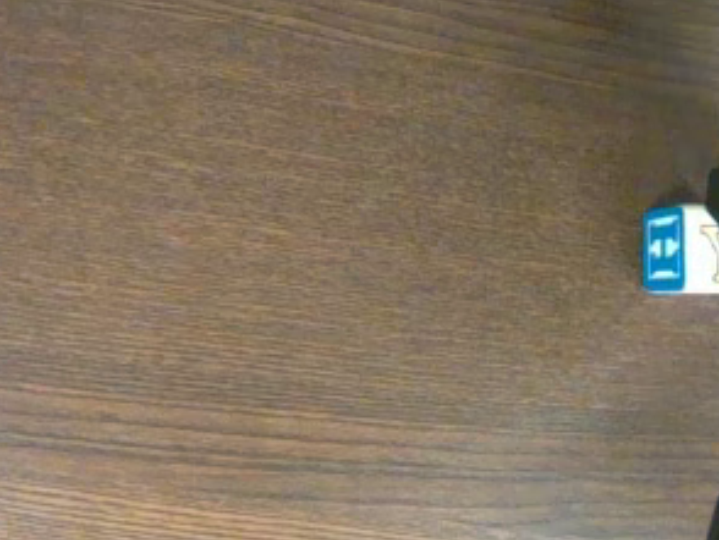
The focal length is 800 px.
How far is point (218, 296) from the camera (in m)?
0.289
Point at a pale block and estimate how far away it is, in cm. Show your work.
Location: (693, 257)
Edges: (703, 205), (705, 291)
Apparent size = √((705 − 703)² + (291 − 205)²) = 86 px
Actual size ≈ 2.9 cm
Distance = focal length × actual size ÷ apparent size = 800 × 2.9 ÷ 86 = 27.0 cm
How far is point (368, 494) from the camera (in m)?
0.289
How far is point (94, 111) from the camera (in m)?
0.291
